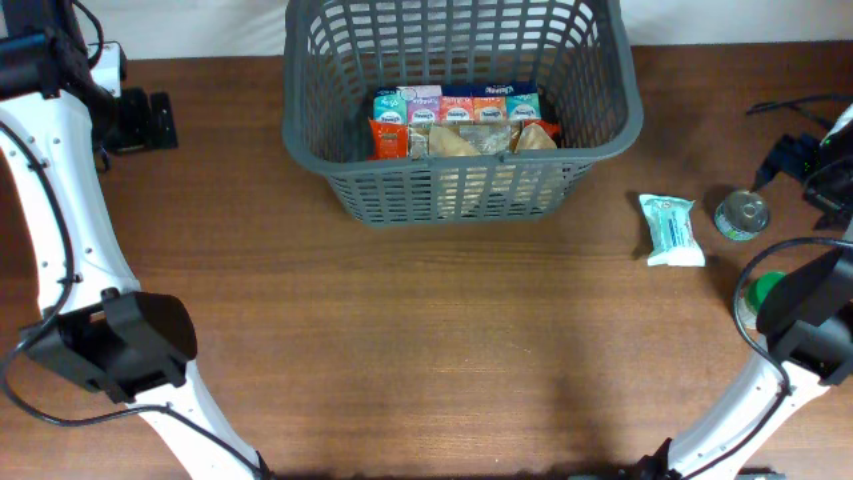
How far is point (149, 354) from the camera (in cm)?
51.4
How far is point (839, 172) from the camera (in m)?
0.687
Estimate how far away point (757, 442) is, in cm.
61.9
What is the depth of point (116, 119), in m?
0.641
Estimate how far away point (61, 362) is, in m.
0.479
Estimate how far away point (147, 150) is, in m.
0.690
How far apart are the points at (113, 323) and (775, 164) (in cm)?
75.4
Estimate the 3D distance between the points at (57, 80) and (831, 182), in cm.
79.7
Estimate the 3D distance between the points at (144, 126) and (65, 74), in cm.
16.4
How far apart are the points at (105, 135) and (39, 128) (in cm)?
16.1
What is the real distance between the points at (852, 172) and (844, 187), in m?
0.032
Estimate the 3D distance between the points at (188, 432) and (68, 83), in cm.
33.7
